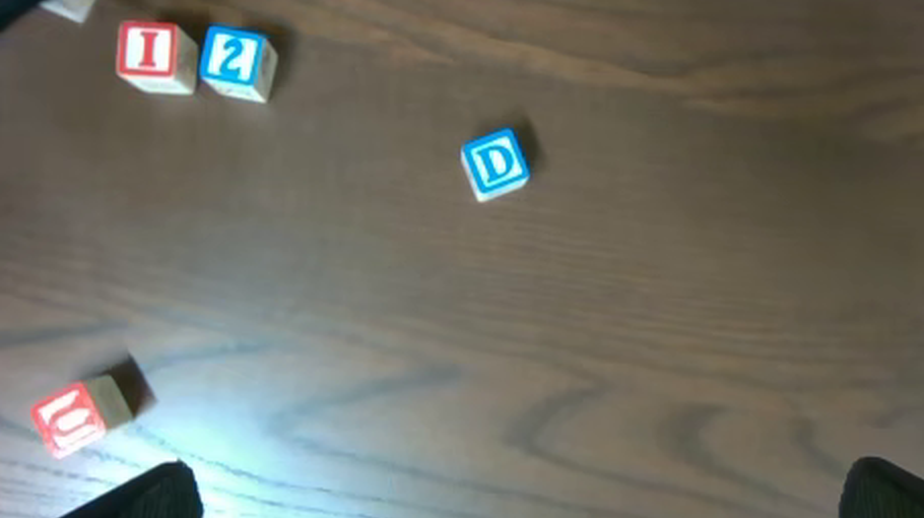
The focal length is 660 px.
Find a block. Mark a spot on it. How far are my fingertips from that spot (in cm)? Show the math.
Where the fingertips would meet: at (510, 513), depth: about 9.5 cm
Block: at (240, 59), depth: about 35.2 cm
Forward = object depth - fingertip depth = 35.2 - 9.5 = 25.7 cm
Right of the fingertips: about -14.5 cm
Down from the fingertips: about -14.8 cm
Total distance = sqrt(forward^2 + right^2 + down^2) = sqrt(25.7^2 + (-14.5)^2 + (-14.8)^2) = 33.0 cm
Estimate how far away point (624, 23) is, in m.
0.405
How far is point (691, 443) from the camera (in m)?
0.397
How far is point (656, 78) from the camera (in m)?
0.405
